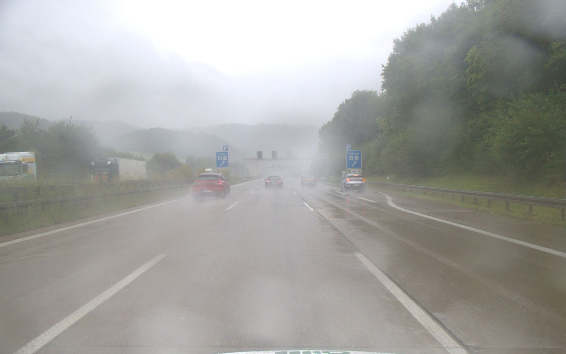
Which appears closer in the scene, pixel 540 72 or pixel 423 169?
pixel 540 72

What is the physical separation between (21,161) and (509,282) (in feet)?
135

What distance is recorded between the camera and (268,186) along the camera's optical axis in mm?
46122

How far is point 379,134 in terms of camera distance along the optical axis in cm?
7668

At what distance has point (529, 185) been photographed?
26.5 meters

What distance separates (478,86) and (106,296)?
4453cm

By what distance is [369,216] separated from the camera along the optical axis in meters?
76.9

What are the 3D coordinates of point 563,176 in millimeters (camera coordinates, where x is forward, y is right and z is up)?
(24008, 13917, -134)

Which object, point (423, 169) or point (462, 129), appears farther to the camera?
point (423, 169)

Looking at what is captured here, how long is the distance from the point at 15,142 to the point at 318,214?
44.1m

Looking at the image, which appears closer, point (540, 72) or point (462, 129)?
point (540, 72)

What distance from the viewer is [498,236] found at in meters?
11.9

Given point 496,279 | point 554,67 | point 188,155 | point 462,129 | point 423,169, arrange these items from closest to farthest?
point 496,279
point 554,67
point 462,129
point 423,169
point 188,155

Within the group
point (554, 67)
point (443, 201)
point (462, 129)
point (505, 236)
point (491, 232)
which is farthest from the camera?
point (462, 129)

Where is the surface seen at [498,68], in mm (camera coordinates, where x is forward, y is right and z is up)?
(39428, 17476, 8300)

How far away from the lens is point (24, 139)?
202ft

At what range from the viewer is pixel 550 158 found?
2502 centimetres

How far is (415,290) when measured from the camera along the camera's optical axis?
6.24 metres

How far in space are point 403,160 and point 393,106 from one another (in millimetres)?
21091

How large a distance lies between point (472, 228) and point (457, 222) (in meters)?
1.43

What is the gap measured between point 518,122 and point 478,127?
32.5 ft

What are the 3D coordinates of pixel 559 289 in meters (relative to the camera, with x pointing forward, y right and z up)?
(6.50, 3.72, -1.50)

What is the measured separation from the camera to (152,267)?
25.6 feet
